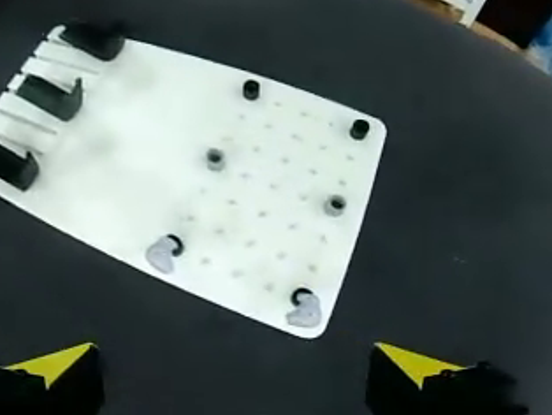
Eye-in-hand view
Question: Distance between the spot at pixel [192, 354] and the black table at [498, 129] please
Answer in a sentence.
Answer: Taking depth into account, the spot at pixel [192, 354] and the black table at [498, 129] are 29.6 cm apart.

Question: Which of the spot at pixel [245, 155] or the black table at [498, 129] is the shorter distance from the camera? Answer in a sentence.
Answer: Between the spot at pixel [245, 155] and the black table at [498, 129], the one that comes first in depth is the spot at pixel [245, 155].

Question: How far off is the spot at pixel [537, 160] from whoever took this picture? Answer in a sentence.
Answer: The camera is separated from the spot at pixel [537, 160] by 27.2 cm.

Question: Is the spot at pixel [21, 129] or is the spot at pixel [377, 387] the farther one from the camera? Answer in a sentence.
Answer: Between the spot at pixel [21, 129] and the spot at pixel [377, 387], the more distant from the lens is the spot at pixel [21, 129].

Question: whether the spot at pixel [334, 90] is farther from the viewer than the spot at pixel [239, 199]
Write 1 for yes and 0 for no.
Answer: 1

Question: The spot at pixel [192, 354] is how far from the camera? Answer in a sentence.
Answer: By my estimate, the spot at pixel [192, 354] is 19.8 cm from the camera.

